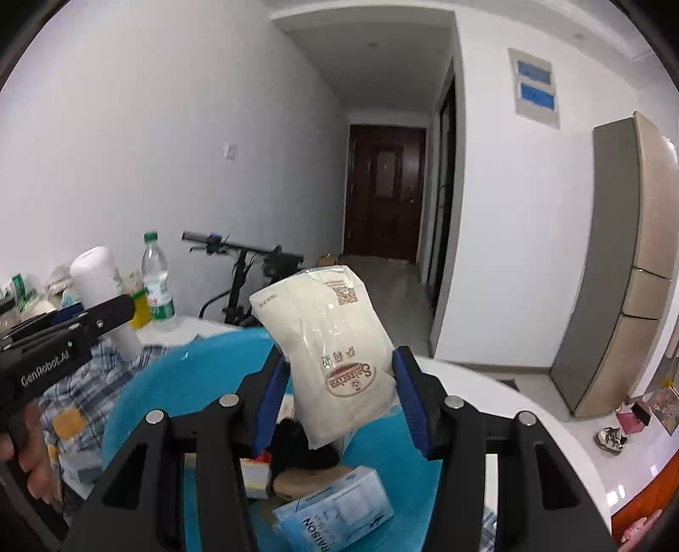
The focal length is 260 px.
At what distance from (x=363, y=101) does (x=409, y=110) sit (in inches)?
29.06

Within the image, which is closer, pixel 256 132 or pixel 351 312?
pixel 351 312

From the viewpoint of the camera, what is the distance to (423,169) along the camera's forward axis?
352.8cm

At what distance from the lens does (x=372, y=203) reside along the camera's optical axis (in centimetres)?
392.0

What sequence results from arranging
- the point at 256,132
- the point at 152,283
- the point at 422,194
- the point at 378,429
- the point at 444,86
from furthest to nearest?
the point at 422,194 > the point at 444,86 > the point at 256,132 > the point at 152,283 > the point at 378,429

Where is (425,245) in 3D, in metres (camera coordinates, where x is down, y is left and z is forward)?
(-0.498, -1.138, 3.264)

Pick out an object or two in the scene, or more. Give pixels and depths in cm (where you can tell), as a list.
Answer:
- cream-coloured bag [329, 353]: 11.0 cm
- light-blue carton [335, 512]

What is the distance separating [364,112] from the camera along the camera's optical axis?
135.78 inches

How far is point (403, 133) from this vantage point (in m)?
3.43

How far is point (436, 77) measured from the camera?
1.97 metres

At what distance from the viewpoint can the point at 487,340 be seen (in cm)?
143.4

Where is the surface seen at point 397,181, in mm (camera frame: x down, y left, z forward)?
(-1562, -898, 3696)

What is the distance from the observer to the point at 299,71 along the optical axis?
66.90 inches

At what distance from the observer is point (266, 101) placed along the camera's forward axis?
1400 mm

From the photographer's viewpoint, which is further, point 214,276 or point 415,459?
point 214,276

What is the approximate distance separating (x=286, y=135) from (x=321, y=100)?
99.1 centimetres

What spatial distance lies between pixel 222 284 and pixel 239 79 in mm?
1221

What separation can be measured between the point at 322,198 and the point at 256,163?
144.7cm
